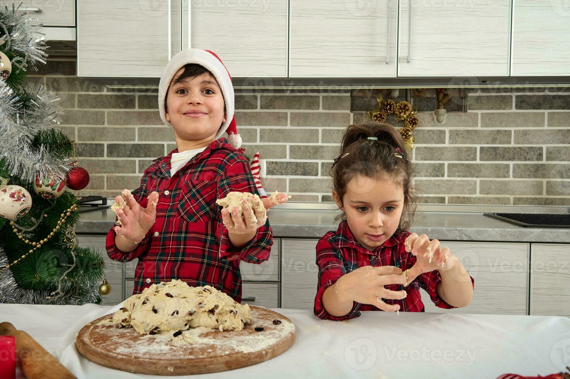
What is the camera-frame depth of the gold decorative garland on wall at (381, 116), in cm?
216.6
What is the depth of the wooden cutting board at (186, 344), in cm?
67.5
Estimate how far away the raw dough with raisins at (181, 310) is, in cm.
77.2
